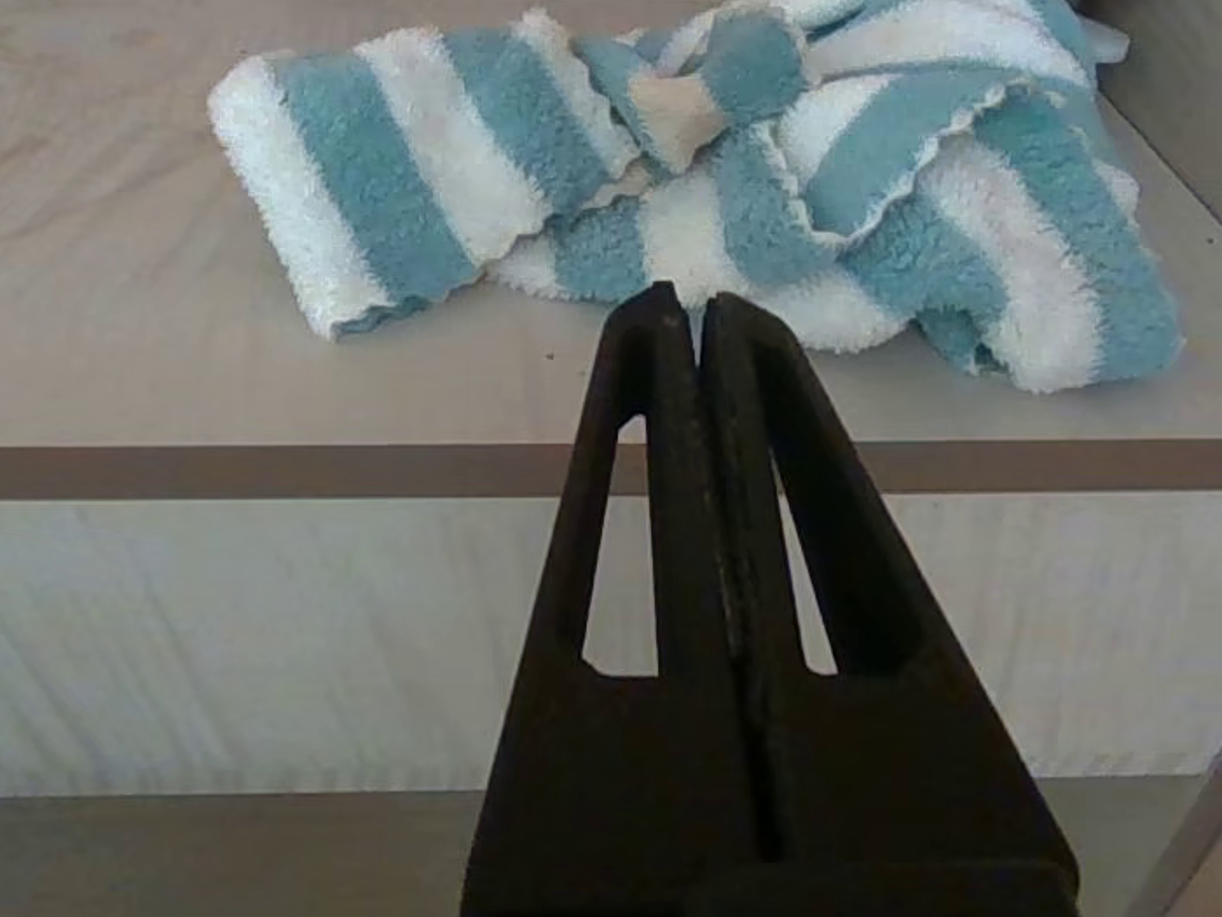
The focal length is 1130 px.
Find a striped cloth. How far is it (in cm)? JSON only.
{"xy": [824, 152], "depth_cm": 34.6}
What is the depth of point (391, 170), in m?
0.386
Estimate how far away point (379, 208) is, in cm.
38.1
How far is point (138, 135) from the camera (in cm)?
48.9
